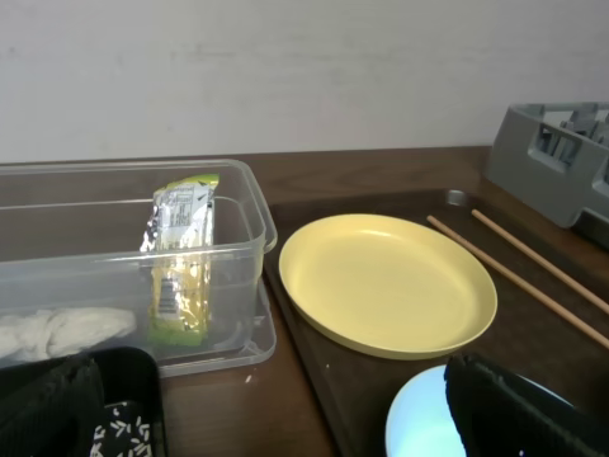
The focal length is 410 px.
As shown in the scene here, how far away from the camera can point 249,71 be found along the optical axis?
0.553 metres

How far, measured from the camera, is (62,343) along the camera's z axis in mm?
244

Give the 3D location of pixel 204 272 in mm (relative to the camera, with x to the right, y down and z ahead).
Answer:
(-61, 27, 247)

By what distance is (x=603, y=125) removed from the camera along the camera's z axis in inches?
24.68

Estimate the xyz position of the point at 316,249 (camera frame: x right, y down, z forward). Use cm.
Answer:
(1.1, 2.0, 40.4)

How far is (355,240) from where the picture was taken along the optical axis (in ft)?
1.404

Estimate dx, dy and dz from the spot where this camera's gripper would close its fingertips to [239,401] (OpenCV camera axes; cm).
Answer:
(-3.4, 7.9, 17.1)

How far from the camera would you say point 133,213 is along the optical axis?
1.119ft

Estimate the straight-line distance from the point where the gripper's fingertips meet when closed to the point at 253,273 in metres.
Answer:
0.166

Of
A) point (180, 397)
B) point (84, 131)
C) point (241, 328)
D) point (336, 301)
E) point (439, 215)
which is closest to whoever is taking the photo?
point (180, 397)

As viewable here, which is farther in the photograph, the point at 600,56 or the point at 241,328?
the point at 600,56

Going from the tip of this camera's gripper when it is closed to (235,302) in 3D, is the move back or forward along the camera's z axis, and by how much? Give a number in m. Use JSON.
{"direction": "forward", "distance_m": 0.175}

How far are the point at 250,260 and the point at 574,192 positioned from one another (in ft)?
1.368

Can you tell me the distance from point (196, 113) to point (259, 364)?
0.391 meters

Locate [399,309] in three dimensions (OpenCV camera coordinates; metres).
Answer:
(0.078, 0.067, 0.352)

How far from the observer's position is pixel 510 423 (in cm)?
7.5

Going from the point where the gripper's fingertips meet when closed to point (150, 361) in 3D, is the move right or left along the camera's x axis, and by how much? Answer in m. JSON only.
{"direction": "left", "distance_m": 0.083}

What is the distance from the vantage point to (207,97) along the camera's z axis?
55.4cm

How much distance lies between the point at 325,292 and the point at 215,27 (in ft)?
1.213

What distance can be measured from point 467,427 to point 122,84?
21.80 inches

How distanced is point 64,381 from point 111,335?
19.8 cm

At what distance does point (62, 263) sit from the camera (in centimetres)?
21.8

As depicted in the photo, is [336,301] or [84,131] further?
[84,131]

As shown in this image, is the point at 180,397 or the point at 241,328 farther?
the point at 241,328

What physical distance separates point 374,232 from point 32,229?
0.320 meters

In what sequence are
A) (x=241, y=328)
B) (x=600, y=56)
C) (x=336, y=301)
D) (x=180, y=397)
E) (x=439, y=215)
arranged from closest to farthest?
(x=180, y=397) → (x=241, y=328) → (x=336, y=301) → (x=439, y=215) → (x=600, y=56)

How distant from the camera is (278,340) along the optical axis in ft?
1.025
